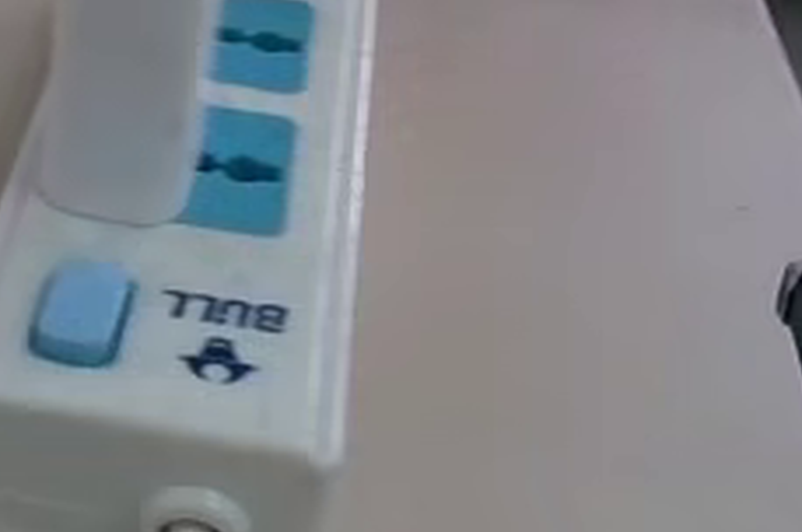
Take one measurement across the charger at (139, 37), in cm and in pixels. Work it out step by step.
True span ~ 2.3 cm
Edges: (56, 23), (208, 50)
Span in the image = sqrt((208 - 56)**2 + (50 - 23)**2) = 154 px
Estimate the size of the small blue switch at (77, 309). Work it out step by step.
True span ~ 1.4 cm
Edges: (36, 298), (127, 324)
Span in the image = sqrt((127 - 36)**2 + (324 - 298)**2) = 95 px
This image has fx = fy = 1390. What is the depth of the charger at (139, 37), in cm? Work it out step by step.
Depth = focal length * true span / span in the image = 1390 * 2.3 / 154 = 20.8 cm
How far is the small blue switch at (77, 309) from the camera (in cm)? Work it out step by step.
Depth = focal length * true span / span in the image = 1390 * 1.4 / 95 = 20.5 cm
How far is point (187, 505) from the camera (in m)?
0.198
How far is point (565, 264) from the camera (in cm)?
28.6
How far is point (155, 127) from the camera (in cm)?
21.1
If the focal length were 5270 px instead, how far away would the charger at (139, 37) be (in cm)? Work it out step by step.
Depth = focal length * true span / span in the image = 5270 * 2.3 / 154 = 78.7 cm
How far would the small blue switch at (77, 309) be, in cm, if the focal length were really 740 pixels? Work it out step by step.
Depth = focal length * true span / span in the image = 740 * 1.4 / 95 = 10.9 cm
